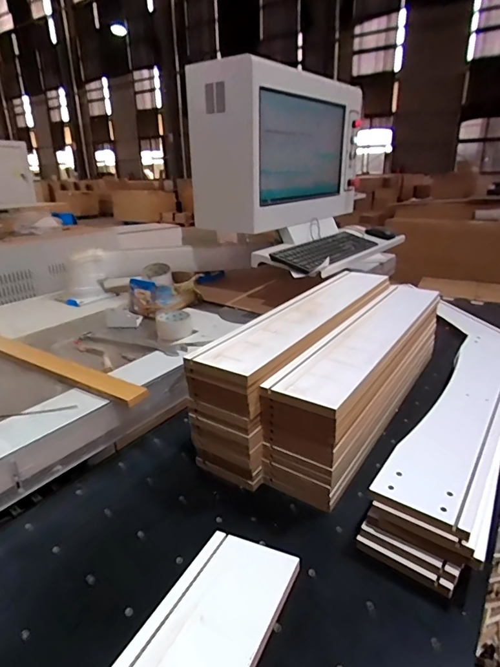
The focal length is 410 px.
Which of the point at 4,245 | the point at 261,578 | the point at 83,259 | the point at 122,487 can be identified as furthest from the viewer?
the point at 4,245

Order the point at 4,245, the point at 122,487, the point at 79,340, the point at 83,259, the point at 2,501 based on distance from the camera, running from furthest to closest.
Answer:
the point at 4,245 → the point at 83,259 → the point at 79,340 → the point at 122,487 → the point at 2,501

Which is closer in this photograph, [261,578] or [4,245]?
[261,578]

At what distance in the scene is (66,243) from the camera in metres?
2.685

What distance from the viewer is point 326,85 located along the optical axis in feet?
4.325

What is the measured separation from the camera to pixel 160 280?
46.97 inches

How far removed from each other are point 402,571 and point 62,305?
1051 millimetres

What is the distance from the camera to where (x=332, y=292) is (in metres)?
0.923

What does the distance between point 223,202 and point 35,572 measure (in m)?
0.958

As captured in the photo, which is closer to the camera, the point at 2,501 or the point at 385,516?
the point at 385,516

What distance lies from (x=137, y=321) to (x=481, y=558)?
85.9 centimetres

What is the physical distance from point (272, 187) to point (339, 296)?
36.7 cm

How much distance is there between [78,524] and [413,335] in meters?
0.764

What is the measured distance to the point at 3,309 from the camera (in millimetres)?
1218

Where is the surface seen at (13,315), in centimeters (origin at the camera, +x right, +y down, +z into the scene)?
(-65.3, -4.9, 114.3)

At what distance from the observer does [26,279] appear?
8.026 ft

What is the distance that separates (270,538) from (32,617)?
0.299m

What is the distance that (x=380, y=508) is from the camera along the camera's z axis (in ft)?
1.727

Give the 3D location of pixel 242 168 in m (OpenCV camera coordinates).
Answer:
(-0.019, -0.433, 1.085)

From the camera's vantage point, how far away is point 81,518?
2.016 ft

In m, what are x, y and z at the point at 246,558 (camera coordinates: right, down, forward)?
(-0.005, 0.285, 0.526)

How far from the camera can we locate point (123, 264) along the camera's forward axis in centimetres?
127.3

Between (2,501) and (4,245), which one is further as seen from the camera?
(4,245)
